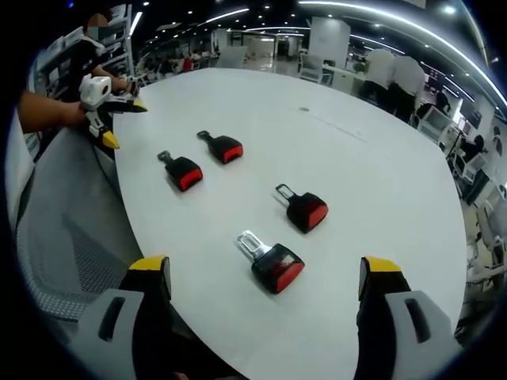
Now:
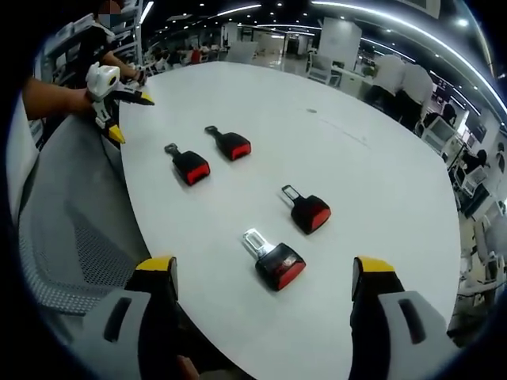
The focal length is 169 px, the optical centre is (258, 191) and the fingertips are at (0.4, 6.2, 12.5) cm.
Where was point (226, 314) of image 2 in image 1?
[223, 319]
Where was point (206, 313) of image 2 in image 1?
[202, 317]
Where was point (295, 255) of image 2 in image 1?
[292, 255]
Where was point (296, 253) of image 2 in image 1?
[294, 253]
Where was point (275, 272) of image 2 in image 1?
[272, 273]
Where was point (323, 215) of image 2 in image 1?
[320, 212]
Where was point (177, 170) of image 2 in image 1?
[170, 177]
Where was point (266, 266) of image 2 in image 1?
[262, 268]
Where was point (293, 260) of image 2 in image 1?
[290, 261]
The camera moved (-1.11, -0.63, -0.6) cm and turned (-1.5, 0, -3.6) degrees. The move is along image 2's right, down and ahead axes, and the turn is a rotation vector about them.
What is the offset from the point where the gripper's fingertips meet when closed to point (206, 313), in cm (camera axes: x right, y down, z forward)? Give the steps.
Same point in image 1: (202, 317)
Lens distortion: too large to triangulate
Depth ≈ 15.9 cm
Right of the camera ≈ -6.4 cm
Down from the camera ≈ 14.9 cm
From the fingertips = (right, down, depth) - fingertips = (-6.4, 14.9, 15.9) - (0.4, 6.2, 12.5) = (-6.8, 8.7, 3.4) cm
Between the fingers? no
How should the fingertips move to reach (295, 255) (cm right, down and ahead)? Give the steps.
Same point in image 1: (292, 255)
Lens distortion: small
With the camera's turn undone = (292, 255) rotated by (1.5, 0, 3.6) degrees = (288, 252)
Shift in x = 288 - 295 = -7 px, too small to triangulate
Depth ≈ 20.2 cm
Right of the camera ≈ 4.7 cm
Down from the camera ≈ 8.2 cm
From the fingertips = (right, down, depth) - fingertips = (4.7, 8.2, 20.2) - (0.4, 6.2, 12.5) = (4.3, 2.0, 7.7) cm
Between the fingers? no
